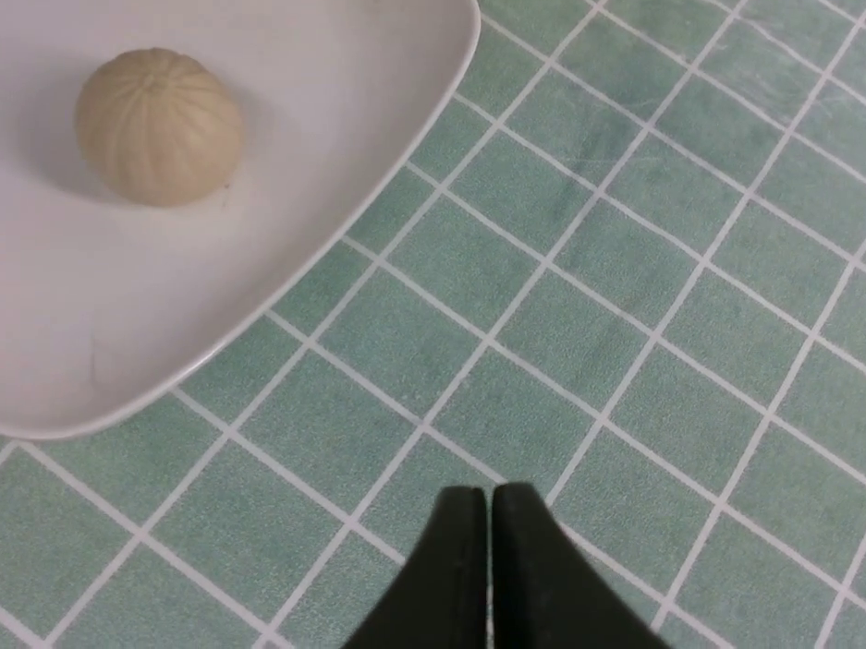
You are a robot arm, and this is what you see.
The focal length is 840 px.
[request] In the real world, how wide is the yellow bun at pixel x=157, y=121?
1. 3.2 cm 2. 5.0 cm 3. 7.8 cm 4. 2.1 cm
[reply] 2.
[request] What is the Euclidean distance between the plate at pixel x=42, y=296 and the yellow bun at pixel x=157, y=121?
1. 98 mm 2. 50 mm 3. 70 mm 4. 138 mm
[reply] 3.
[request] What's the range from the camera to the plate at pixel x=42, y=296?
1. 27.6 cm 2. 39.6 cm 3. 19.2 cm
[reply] 1.
